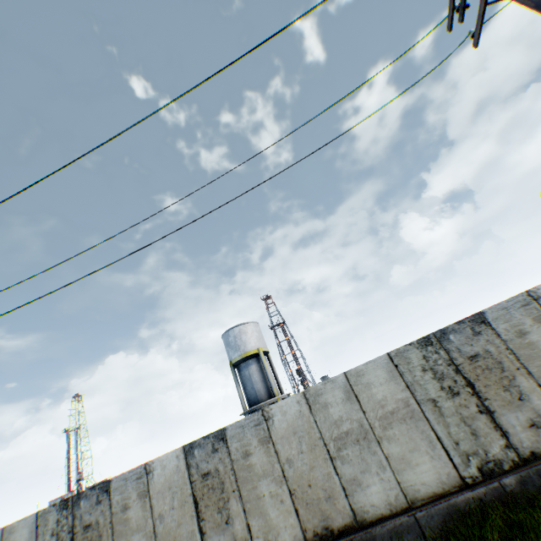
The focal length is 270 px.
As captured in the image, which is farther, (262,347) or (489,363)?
(262,347)

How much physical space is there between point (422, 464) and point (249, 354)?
68.3 feet

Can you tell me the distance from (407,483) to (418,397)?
5.85 ft

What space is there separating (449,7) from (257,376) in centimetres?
2539

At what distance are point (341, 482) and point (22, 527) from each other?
9348mm

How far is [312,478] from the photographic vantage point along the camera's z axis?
21.0ft

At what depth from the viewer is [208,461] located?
23.5ft

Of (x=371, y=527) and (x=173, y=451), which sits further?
(x=173, y=451)

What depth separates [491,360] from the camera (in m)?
6.34

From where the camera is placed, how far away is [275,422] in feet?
23.3

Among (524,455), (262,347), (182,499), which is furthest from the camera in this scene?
(262,347)

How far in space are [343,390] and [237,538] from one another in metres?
4.24

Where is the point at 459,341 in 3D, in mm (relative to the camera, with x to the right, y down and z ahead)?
(4652, 1759, 6660)

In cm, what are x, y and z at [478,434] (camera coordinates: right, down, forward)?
(453, 359, 591)

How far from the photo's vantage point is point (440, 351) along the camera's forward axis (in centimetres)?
669

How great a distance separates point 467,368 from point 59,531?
1168cm

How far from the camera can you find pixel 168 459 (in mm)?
7461

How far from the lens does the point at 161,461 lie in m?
7.49

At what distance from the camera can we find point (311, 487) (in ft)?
20.9

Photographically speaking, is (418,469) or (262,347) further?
(262,347)

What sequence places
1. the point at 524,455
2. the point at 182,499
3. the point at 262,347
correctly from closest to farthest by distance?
the point at 524,455, the point at 182,499, the point at 262,347

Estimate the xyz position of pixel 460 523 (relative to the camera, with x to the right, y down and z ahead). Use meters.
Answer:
(3.81, 5.09, 5.44)

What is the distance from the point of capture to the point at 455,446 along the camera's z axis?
19.5 feet
